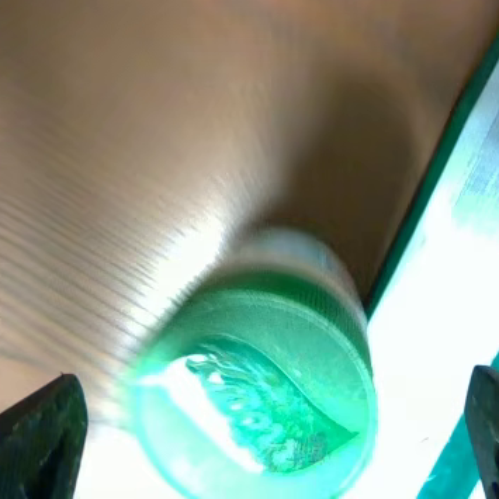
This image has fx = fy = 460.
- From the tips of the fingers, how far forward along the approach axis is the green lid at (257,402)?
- 14mm.
